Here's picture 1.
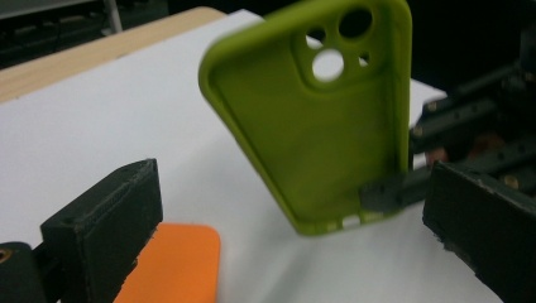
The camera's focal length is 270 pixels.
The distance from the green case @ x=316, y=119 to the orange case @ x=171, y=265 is 13.9cm.
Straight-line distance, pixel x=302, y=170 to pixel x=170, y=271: 11.4cm.
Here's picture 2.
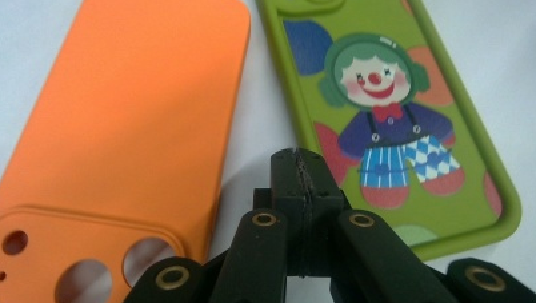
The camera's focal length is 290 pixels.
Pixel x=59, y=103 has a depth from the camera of 10.7cm.
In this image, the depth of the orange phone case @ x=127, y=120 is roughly 10.7cm.
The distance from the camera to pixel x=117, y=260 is 8.9cm.
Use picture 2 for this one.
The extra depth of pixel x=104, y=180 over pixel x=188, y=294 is 4.8cm.
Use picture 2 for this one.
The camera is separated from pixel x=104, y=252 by 9.0cm.
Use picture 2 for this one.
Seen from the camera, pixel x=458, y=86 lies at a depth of 12.1cm.
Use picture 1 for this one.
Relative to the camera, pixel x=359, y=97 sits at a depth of 12.5cm.
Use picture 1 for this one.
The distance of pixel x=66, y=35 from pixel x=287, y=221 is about 202.9cm.
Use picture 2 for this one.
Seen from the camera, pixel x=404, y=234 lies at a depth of 9.8cm.
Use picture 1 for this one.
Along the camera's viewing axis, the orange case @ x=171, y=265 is 18.5cm out.
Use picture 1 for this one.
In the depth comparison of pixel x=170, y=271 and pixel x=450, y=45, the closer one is pixel x=170, y=271.
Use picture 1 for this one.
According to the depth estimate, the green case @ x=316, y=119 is 13.1cm from the camera.
